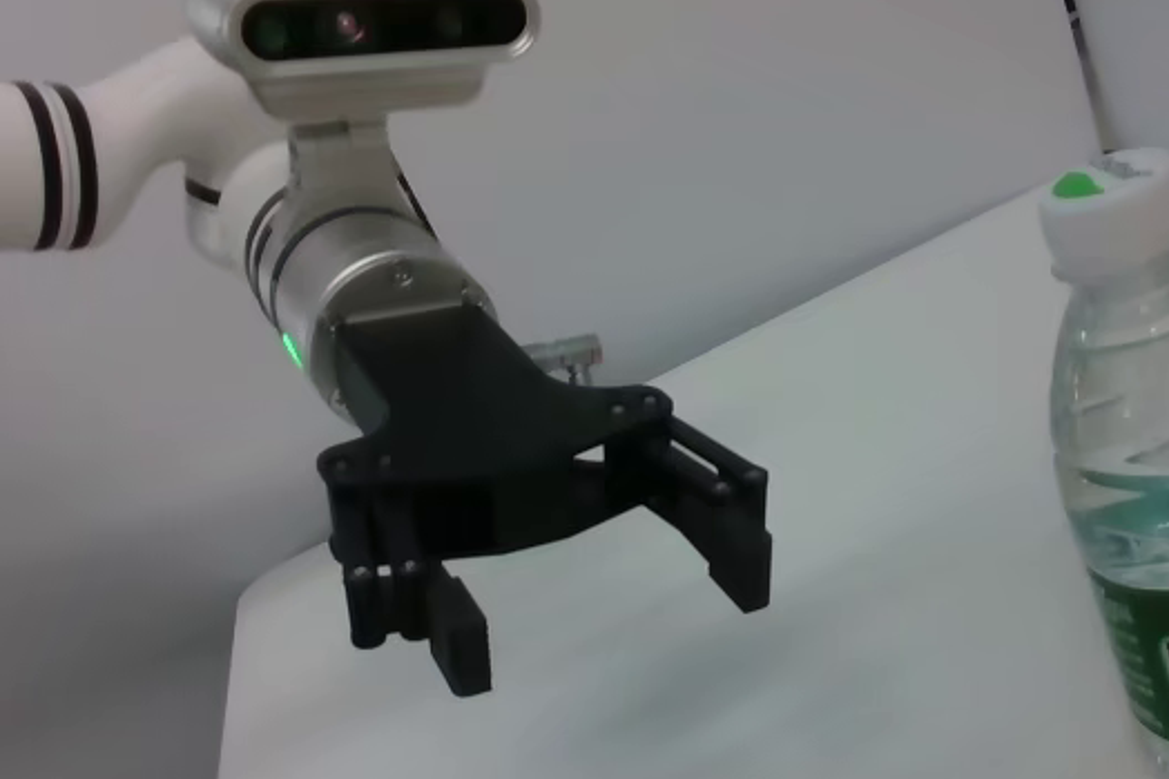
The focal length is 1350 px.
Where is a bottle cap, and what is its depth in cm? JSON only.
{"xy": [1116, 215], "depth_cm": 29.5}
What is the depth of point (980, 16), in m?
0.81
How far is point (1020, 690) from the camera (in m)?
0.45
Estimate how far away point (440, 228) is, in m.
0.79
